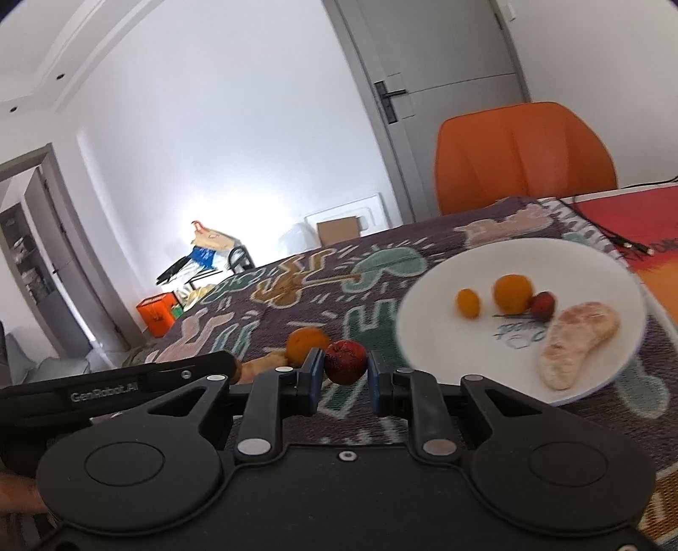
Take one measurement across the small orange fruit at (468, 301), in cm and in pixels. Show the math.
Real size ≈ 2.8 cm
Opposite edges: (468, 288), (468, 319)
Size in pixels = 319 − 288 = 31 px
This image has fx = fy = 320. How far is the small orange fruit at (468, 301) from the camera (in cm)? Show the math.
Depth = focal length × real size / size in pixels = 320 × 2.8 / 31 = 28.9 cm
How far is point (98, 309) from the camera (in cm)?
221.3
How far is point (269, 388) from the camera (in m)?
0.083
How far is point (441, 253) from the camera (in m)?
0.398
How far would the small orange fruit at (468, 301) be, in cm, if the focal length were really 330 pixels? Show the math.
Depth = focal length × real size / size in pixels = 330 × 2.8 / 31 = 29.8 cm
